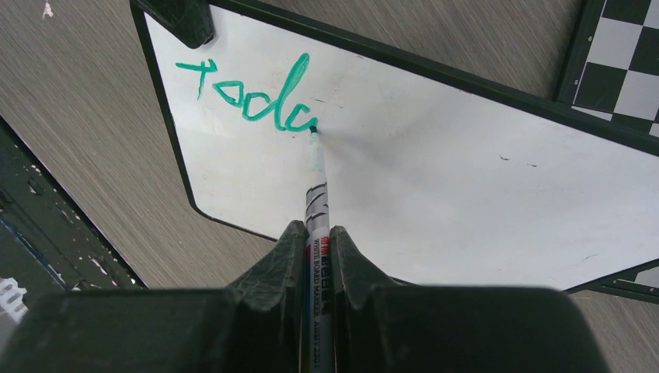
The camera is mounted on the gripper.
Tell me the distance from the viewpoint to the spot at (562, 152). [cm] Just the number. 14.4
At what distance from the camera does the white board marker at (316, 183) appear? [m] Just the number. 0.144
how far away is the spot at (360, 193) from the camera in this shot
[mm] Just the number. 211
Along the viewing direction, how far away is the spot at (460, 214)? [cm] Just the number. 20.4
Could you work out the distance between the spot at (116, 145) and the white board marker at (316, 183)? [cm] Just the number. 25.9
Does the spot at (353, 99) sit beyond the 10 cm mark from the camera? Yes
